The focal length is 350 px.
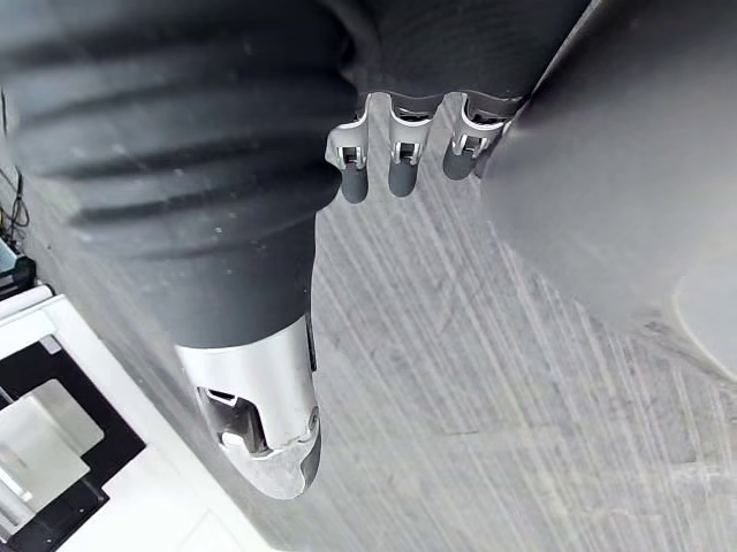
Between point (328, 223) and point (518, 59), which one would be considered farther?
point (328, 223)

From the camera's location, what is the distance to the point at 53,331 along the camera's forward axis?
53.91 inches

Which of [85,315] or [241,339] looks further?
[85,315]

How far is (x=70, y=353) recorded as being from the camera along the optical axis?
138.7cm

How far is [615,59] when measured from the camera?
52 millimetres

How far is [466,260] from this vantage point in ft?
2.163

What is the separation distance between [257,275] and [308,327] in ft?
0.063

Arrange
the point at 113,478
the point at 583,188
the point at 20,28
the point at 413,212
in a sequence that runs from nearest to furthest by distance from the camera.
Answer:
the point at 20,28
the point at 583,188
the point at 413,212
the point at 113,478

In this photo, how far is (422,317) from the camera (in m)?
0.765

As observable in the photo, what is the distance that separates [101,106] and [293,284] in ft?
0.122

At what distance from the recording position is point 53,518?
1.025m

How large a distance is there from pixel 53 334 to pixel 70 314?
0.327ft

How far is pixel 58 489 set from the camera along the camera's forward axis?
101.7cm

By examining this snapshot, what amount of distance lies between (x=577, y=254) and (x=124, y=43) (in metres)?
0.079

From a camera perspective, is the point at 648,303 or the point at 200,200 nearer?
the point at 200,200

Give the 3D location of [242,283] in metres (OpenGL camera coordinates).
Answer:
(-0.020, 0.001, -0.061)

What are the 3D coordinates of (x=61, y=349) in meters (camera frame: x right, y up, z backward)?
(-1.161, -0.238, -1.367)

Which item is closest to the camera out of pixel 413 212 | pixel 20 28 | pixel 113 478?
pixel 20 28

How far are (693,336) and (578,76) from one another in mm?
55

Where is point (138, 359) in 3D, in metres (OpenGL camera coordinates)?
(-0.882, -0.285, -1.406)

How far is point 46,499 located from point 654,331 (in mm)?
1455

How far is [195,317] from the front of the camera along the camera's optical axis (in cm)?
6.2

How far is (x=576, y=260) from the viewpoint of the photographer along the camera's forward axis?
7.9 centimetres
